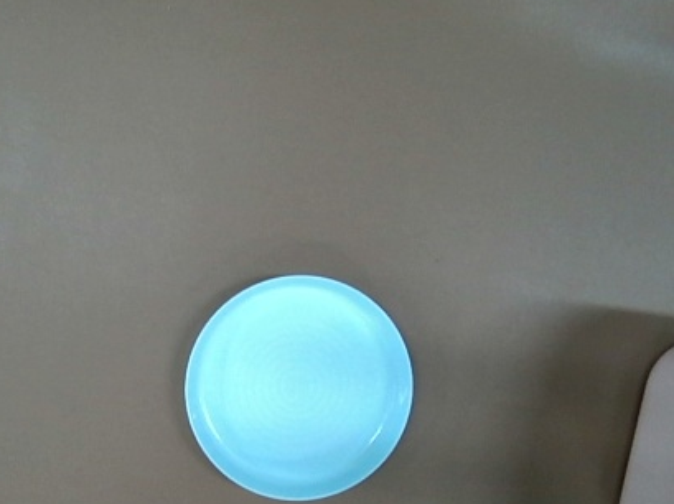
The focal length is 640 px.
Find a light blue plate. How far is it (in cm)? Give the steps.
Location: (299, 391)
Opposite edges: (218, 468), (377, 309)
Span in the image = sqrt((377 - 218)^2 + (468 - 309)^2) = 225 px
Real span: about 18.6 cm
Depth = focal length * real span / span in the image = 640 * 18.6 / 225 = 52.9 cm
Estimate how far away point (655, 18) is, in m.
0.516
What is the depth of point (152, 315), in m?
0.526
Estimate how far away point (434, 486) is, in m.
0.555
